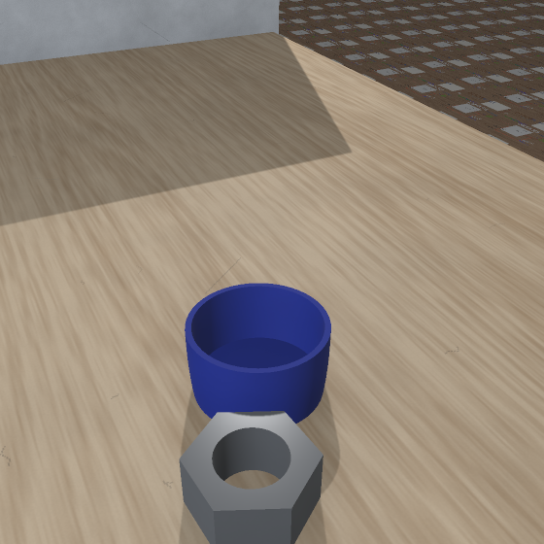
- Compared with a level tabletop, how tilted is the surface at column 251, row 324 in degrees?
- 87 deg
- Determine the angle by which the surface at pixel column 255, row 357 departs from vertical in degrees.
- 90 deg
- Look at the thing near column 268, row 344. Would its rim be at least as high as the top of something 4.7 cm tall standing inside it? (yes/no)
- no
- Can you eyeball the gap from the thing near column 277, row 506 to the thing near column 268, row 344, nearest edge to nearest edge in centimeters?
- 0.9 cm
